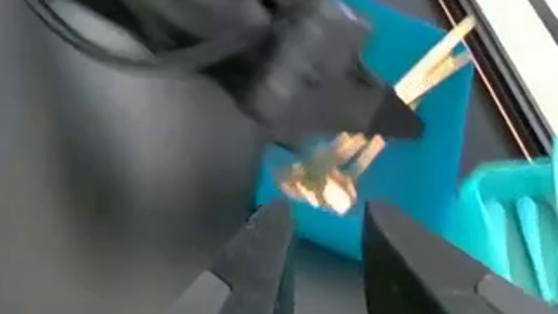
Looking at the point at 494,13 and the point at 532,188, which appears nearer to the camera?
the point at 532,188

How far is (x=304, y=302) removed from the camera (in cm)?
39.1

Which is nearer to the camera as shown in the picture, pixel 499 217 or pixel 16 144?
pixel 16 144

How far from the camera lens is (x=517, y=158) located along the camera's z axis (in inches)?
19.67

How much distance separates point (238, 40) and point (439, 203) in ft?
0.67

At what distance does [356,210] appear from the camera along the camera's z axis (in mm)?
431

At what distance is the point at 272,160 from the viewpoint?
420mm

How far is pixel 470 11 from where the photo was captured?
0.54 meters

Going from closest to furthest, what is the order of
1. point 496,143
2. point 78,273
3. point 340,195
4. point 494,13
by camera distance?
1. point 78,273
2. point 340,195
3. point 496,143
4. point 494,13

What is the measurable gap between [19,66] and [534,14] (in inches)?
76.53

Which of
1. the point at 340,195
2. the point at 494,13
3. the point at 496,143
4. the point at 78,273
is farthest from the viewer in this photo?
the point at 494,13

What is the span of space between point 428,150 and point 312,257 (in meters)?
0.13

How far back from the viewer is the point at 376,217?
98mm

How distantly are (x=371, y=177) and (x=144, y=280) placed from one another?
191 mm

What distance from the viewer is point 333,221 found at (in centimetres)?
36.1

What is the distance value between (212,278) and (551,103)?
6.278 feet

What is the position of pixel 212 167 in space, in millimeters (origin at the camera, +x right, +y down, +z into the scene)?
(-49, 7, 418)

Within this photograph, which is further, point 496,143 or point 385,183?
point 496,143

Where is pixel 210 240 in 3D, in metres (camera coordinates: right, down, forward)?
(-0.048, 0.057, 0.393)

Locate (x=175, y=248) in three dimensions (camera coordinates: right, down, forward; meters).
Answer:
(-0.070, 0.062, 0.384)

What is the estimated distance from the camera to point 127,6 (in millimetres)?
250

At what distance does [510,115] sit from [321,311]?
0.864ft

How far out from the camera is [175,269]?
37.8cm
